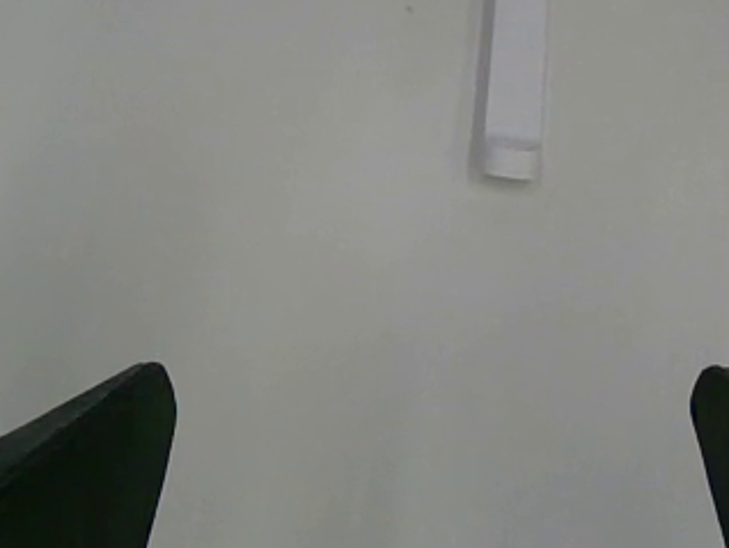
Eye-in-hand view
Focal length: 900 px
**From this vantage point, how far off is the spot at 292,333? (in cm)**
Depth: 42 cm.

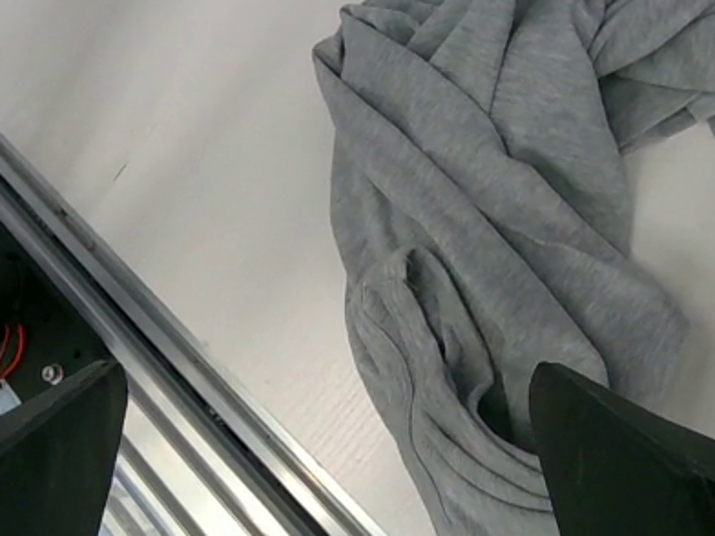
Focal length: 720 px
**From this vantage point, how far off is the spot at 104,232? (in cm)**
Depth: 48 cm.

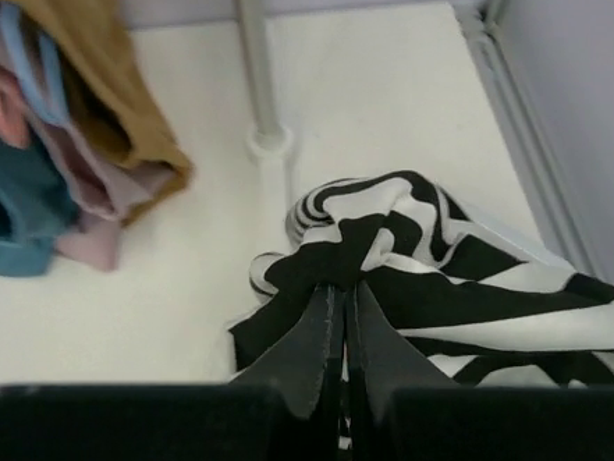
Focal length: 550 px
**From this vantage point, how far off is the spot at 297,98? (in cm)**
Depth: 68 cm.

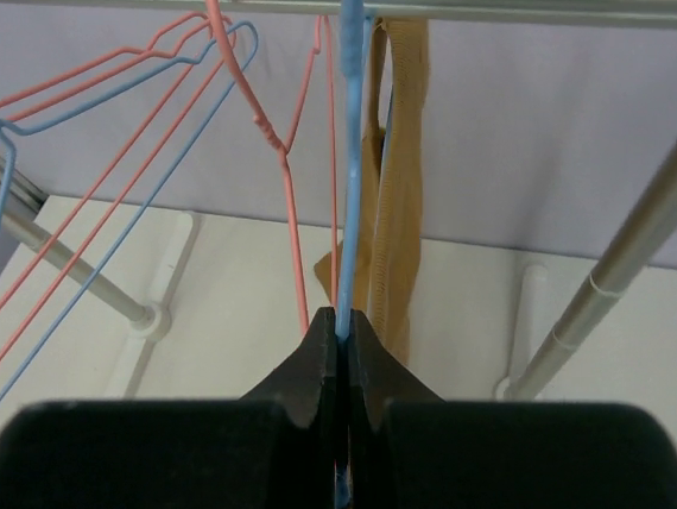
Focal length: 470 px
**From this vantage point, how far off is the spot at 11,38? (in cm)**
Depth: 52 cm.

